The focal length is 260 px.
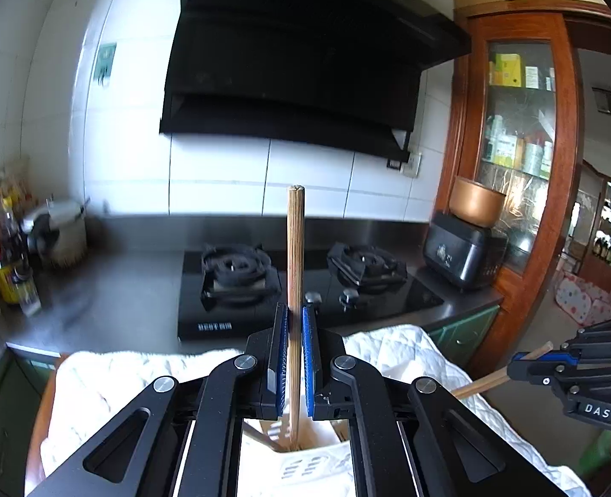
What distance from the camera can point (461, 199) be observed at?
814 millimetres

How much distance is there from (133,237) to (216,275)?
389 mm

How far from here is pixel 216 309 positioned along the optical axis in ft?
1.86

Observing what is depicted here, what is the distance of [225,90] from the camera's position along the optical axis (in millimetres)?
627

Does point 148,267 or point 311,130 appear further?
point 311,130

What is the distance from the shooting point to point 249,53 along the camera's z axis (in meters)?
0.60

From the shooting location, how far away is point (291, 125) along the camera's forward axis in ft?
2.51

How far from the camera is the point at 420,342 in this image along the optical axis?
1.695 feet

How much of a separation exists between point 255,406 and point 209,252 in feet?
2.27

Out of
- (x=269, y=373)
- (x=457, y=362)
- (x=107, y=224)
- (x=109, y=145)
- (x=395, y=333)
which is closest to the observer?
(x=269, y=373)

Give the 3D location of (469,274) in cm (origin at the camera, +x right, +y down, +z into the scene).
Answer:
(57.1, 9.2, 78.5)

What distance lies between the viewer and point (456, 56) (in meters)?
0.62

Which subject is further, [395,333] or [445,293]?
[445,293]

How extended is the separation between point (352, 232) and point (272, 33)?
79.8 cm

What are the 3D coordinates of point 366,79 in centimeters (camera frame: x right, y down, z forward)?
(21.4, -57.6, 75.0)

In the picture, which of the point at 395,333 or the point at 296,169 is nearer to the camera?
the point at 395,333

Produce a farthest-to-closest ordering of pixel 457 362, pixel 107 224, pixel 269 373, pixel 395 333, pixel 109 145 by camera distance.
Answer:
1. pixel 457 362
2. pixel 107 224
3. pixel 109 145
4. pixel 395 333
5. pixel 269 373

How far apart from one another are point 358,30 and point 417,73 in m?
0.34

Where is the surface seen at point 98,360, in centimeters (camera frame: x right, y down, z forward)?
(-35.6, 19.6, 31.7)

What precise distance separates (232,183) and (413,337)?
28.02 inches

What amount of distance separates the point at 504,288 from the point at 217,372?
1.15 m

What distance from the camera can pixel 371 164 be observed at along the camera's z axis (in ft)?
3.25

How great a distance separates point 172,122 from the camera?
2.066 ft
